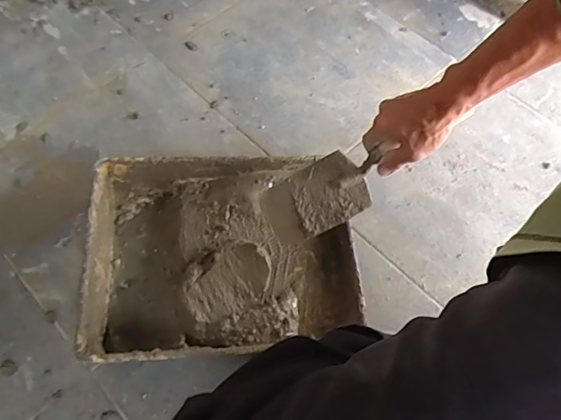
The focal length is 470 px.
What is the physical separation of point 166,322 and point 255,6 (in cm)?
63.5

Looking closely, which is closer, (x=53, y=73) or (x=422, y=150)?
(x=422, y=150)

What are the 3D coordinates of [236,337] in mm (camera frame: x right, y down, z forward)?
(-55, 160, 584)

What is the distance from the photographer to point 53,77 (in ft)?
2.709

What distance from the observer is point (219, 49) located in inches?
33.82

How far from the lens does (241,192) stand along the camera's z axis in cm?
69.2

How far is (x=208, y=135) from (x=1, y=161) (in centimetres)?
33.3

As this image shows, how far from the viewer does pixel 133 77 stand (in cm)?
83.0

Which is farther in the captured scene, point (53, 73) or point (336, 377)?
point (53, 73)

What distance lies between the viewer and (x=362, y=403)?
15.8 cm

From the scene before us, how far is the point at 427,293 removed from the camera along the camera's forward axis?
65.6 centimetres

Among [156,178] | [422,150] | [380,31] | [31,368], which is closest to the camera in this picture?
[422,150]

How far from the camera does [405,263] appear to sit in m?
0.675

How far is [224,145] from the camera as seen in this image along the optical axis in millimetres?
764

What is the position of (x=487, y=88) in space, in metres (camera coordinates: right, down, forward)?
(0.210, -0.124, 0.474)

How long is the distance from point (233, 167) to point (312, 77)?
0.858 feet

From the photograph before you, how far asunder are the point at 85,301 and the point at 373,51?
652 mm

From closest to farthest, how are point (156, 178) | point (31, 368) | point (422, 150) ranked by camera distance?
point (422, 150)
point (31, 368)
point (156, 178)

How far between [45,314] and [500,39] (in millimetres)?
642

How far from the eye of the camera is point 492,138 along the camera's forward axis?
2.551ft

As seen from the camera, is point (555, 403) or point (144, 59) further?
point (144, 59)

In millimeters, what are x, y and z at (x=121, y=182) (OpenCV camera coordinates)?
(-240, -41, 701)

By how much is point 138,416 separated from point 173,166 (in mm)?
335
